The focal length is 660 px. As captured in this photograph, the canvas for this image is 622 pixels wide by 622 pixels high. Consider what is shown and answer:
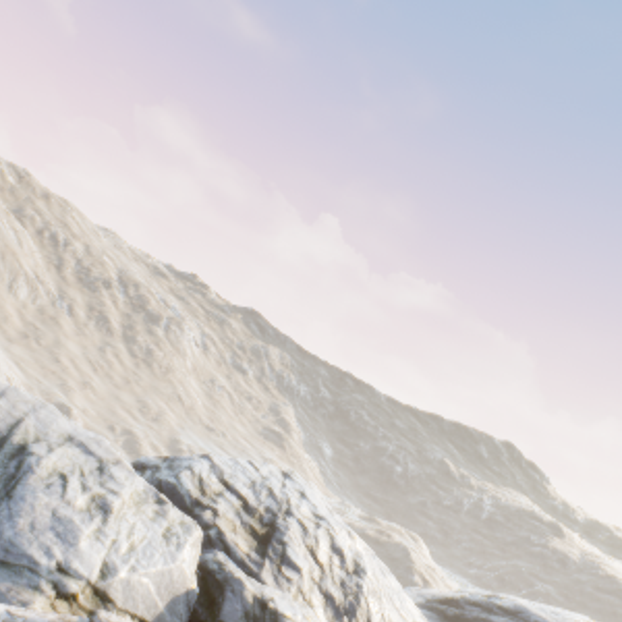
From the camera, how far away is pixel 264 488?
2794cm

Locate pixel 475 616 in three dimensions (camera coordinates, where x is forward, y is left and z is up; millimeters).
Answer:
(35764, -9475, -17423)

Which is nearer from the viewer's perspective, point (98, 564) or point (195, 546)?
point (98, 564)

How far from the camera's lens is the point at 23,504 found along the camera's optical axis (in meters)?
16.3

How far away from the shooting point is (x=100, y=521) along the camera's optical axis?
57.3 feet

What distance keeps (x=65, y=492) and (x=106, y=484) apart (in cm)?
177

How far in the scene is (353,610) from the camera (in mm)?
23926

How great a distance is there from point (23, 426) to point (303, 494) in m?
14.0

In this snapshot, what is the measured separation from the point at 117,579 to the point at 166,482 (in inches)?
286

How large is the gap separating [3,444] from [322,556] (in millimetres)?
12840

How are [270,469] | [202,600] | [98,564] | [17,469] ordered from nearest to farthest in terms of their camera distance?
[98,564] → [17,469] → [202,600] → [270,469]

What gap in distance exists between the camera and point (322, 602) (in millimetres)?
23522

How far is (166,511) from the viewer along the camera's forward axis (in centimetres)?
1993

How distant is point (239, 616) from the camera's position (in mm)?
18339

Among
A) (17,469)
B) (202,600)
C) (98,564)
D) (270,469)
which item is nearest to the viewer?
(98,564)

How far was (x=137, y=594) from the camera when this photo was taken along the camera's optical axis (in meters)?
16.7

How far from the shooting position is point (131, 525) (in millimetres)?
18114

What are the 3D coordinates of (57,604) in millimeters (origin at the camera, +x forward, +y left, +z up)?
(14942, 5371, -6449)

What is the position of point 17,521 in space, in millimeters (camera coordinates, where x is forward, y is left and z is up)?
(15864, 6509, -4876)

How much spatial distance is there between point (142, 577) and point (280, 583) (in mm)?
6964

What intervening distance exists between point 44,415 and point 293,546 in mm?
9858

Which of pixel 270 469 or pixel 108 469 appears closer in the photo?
pixel 108 469
